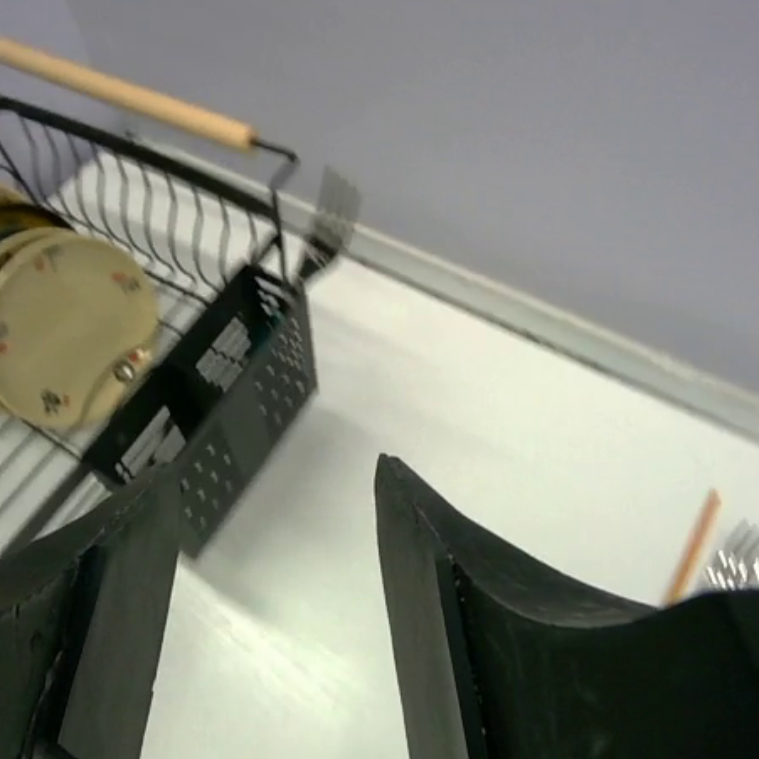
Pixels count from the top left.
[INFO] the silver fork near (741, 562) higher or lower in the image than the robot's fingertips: Lower.
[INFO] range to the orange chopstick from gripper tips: 0.42 meters.
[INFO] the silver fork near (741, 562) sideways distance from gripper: Right by 0.29 meters.
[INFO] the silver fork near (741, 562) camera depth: 0.43 meters.
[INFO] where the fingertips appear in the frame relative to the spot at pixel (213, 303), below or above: Below.
